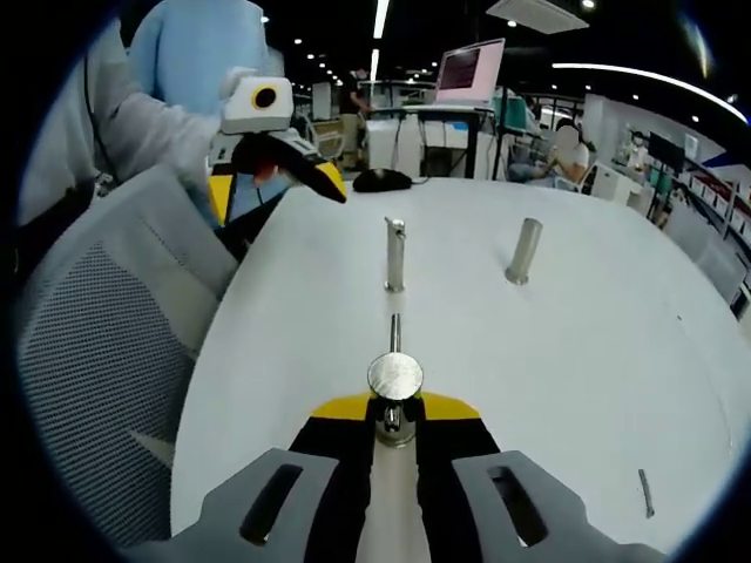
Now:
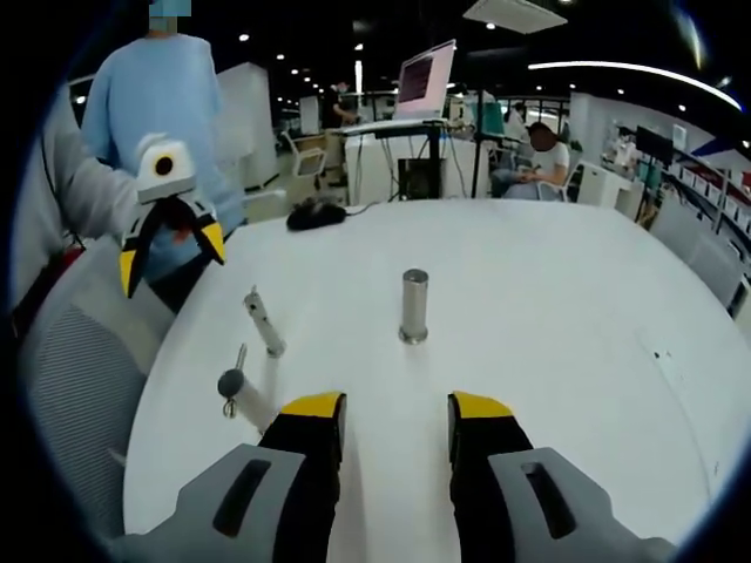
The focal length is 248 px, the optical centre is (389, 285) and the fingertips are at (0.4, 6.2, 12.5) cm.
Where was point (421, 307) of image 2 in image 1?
[532, 250]
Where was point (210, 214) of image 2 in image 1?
[317, 153]
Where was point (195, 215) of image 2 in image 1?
[300, 152]
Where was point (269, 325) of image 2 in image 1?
[400, 256]
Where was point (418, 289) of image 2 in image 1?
[534, 231]
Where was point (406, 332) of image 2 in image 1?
[513, 272]
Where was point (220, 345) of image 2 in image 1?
[301, 296]
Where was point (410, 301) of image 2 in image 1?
[524, 242]
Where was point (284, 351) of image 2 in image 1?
[402, 287]
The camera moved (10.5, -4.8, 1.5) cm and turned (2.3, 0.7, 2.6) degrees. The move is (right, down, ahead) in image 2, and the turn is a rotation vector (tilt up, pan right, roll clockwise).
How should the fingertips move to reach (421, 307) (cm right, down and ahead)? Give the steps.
In image 1: (532, 250)
Lens distortion: too large to triangulate
Depth by eye ≈ 19.3 cm
Right of the camera = (x - centre x) × depth / focal length = (421 - 389) × 19.3 / 248 = 2.5 cm
Down from the camera = (y - centre y) × depth / focal length = (307 - 285) × 19.3 / 248 = 1.7 cm
From the fingertips = (right, down, depth) - fingertips = (2.5, 1.7, 19.3) - (0.4, 6.2, 12.5) = (2.1, -4.5, 6.8) cm
Between the fingers? no
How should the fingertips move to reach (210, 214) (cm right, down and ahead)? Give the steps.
In image 1: (317, 153)
Lens distortion: too large to triangulate
Depth by eye ≈ 20.7 cm
Right of the camera ≈ -19.1 cm
Down from the camera ≈ -7.6 cm
From the fingertips = (right, down, depth) - fingertips = (-19.1, -7.6, 20.7) - (0.4, 6.2, 12.5) = (-19.5, -13.8, 8.2) cm
Between the fingers? no
